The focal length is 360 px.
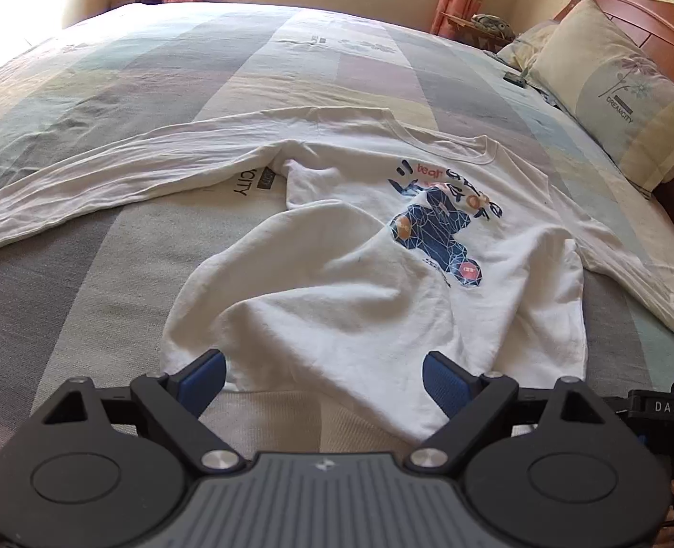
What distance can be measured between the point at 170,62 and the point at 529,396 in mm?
735

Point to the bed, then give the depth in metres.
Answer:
(91,220), 0.270 metres

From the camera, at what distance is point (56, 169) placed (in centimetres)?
30.6

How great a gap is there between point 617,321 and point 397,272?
11.44 inches

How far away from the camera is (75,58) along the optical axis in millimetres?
550

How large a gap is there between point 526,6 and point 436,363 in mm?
2595

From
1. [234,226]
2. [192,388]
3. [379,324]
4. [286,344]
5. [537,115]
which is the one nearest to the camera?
[192,388]

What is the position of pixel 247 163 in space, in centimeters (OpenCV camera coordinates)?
(-8.8, -10.9, 33.4)

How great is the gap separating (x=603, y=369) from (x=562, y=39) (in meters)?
1.076

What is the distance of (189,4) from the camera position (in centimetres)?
108.1

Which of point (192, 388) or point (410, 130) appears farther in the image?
point (410, 130)

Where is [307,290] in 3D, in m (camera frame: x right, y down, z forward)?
(-0.022, 0.012, 0.263)

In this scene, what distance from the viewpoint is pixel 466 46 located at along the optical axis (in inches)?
49.10

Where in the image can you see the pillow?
(615,92)

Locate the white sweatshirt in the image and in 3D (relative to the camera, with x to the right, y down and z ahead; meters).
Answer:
(376, 283), at (0.031, 0.008, 0.282)

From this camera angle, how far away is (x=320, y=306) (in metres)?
0.254

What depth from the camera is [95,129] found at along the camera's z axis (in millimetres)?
366

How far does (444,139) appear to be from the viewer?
480mm

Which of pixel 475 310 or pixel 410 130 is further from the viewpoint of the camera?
pixel 410 130

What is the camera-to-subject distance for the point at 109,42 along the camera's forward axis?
2.091 feet
